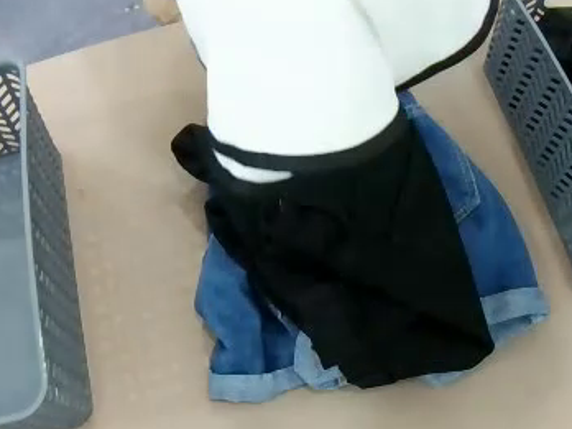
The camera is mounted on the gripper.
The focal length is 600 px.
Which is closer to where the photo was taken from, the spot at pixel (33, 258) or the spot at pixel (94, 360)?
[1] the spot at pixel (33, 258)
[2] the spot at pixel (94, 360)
1
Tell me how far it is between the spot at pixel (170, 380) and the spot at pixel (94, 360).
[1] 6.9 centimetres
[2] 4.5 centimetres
1
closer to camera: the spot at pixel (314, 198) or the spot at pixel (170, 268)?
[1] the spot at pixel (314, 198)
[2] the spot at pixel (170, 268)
1
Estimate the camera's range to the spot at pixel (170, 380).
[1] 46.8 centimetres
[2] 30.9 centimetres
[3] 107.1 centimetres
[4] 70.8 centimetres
1
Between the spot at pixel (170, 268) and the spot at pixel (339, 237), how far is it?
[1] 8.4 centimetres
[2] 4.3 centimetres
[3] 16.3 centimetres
3
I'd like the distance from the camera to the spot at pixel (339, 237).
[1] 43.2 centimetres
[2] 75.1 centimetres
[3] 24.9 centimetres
1
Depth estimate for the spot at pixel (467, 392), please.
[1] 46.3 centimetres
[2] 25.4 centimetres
1
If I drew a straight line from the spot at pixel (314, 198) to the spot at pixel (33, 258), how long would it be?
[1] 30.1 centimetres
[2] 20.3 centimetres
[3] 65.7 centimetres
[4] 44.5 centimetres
2
